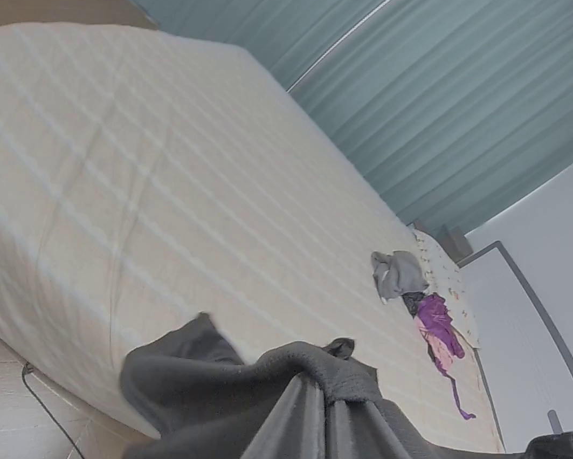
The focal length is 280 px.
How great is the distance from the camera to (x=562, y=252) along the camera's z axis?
112.7cm

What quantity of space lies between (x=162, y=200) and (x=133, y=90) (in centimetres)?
29.5

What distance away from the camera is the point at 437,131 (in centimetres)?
161.8

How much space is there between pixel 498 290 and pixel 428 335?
33.94 inches

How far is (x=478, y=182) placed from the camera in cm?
171.7

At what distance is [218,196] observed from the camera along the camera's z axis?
55.7 cm

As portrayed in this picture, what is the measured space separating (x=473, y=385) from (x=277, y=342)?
1104 mm

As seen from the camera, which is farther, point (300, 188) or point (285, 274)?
point (300, 188)

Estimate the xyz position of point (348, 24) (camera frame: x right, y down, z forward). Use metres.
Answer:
(0.338, -1.244, 1.427)

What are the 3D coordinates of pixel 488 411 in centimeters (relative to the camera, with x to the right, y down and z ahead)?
(87.7, 82.6, 90.1)

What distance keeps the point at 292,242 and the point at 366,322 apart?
0.28m

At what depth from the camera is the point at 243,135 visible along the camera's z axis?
2.557ft

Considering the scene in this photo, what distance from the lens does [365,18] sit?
4.546 ft

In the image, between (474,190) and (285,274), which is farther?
(474,190)

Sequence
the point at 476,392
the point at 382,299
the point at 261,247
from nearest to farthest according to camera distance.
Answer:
the point at 261,247 → the point at 382,299 → the point at 476,392

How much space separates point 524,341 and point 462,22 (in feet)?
6.04

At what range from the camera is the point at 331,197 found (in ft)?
3.27

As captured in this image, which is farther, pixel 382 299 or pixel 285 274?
pixel 382 299

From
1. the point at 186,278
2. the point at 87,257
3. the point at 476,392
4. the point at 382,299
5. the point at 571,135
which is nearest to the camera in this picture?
the point at 87,257

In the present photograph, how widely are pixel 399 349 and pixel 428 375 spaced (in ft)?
0.57

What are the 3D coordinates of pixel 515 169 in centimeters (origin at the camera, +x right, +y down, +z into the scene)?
(163.2, -45.1, 158.6)

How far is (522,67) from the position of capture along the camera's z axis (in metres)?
1.24

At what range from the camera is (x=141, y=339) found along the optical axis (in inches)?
12.22
